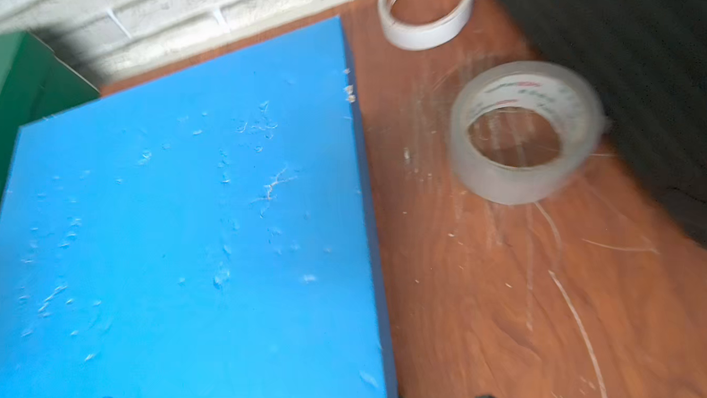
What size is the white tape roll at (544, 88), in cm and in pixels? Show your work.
True size ≈ 9.9 cm
Edges: (470, 82), (570, 173)
Size in pixels = √((570 - 470)² + (173 - 82)²) = 135 px
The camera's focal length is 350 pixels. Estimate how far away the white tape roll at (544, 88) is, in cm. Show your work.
Depth = focal length × true size / size in pixels = 350 × 9.9 / 135 = 25.7 cm
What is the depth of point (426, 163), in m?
0.332
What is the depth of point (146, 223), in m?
0.275
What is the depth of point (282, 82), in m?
0.270
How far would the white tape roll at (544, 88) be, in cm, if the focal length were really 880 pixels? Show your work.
Depth = focal length × true size / size in pixels = 880 × 9.9 / 135 = 64.5 cm
